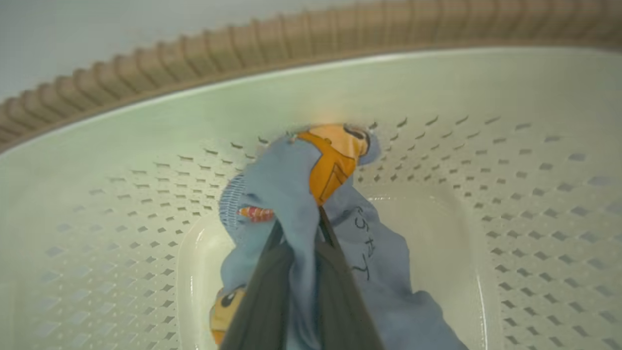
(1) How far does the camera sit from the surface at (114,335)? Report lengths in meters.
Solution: Estimated at 0.141 m.
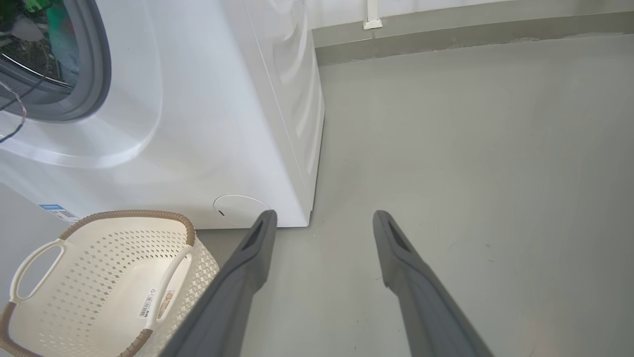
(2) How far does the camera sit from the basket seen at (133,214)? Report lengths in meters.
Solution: Estimated at 0.409 m.
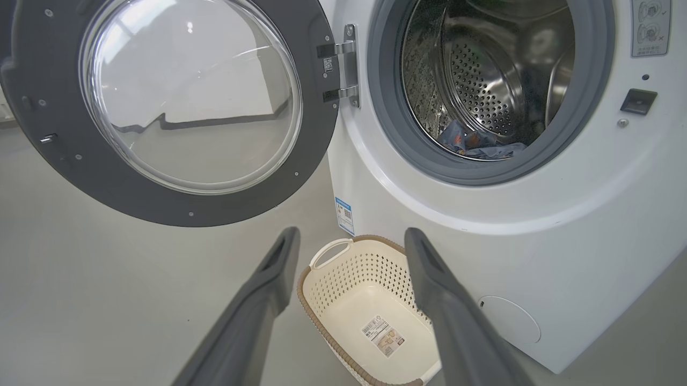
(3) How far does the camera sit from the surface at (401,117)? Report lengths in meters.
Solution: Estimated at 0.491 m.
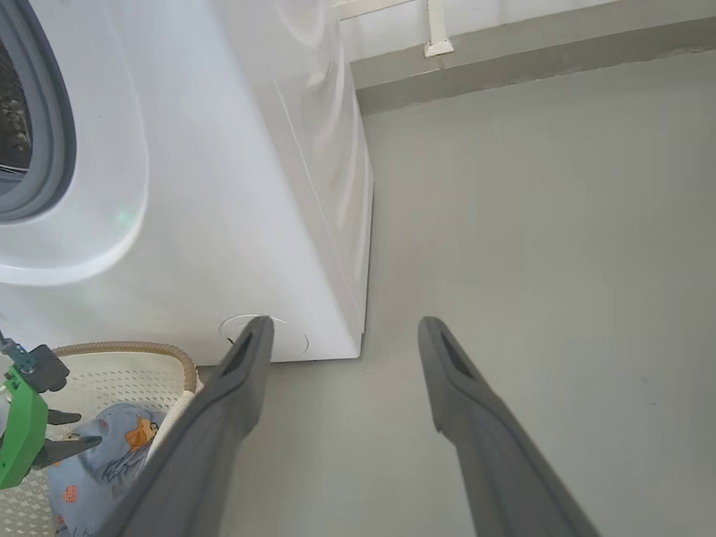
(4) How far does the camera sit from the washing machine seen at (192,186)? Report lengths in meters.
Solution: Estimated at 0.267 m.
